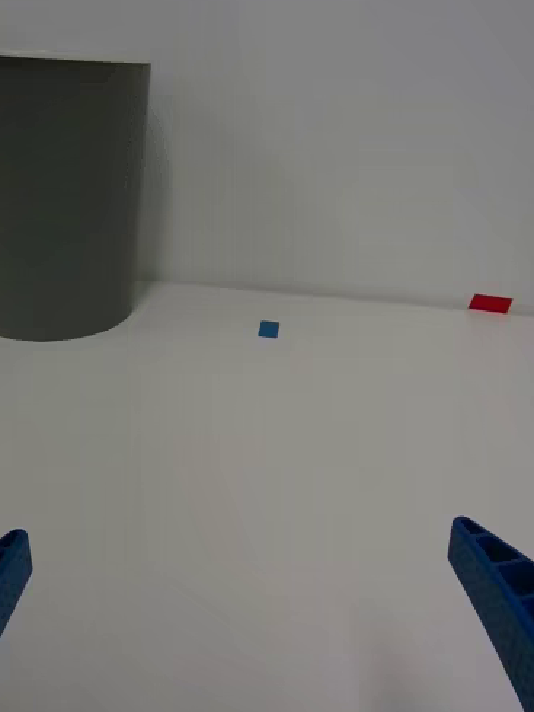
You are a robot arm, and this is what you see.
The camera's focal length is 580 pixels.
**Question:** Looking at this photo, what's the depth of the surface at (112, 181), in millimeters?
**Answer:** About 473 mm

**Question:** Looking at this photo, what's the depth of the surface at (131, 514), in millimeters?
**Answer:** About 323 mm

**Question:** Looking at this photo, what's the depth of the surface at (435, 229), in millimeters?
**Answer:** About 630 mm

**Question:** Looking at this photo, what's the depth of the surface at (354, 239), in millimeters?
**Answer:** About 639 mm

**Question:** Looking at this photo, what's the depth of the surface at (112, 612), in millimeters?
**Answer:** About 263 mm

